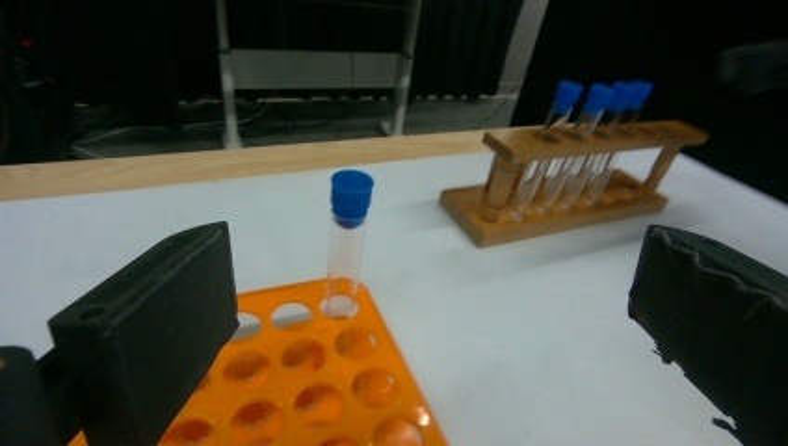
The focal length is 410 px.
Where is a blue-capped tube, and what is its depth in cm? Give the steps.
Position in the image: (352, 181)
Endpoints: (330, 242), (364, 245)
Size in the image = √((364 − 330)² + (245 − 242)²) = 34 px
Real size ≈ 1.4 cm
Distance from the camera = focal length × real size / size in the image = 410 × 1.4 / 34 = 16.9 cm
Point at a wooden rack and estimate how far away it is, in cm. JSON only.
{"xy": [630, 199], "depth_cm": 40.4}
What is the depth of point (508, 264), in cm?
31.4
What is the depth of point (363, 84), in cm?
180.7
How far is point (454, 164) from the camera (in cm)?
44.3
